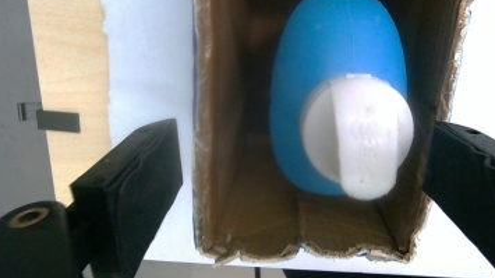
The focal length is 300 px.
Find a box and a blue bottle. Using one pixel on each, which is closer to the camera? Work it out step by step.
Box: pixel (260, 220), depth ≈ 16.0 cm
Blue bottle: pixel (342, 122), depth ≈ 8.3 cm
Compare the depths: 8.3 < 16.0
Answer: blue bottle
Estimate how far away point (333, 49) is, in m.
0.108
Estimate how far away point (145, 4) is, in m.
0.276
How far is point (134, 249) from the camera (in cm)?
7.2
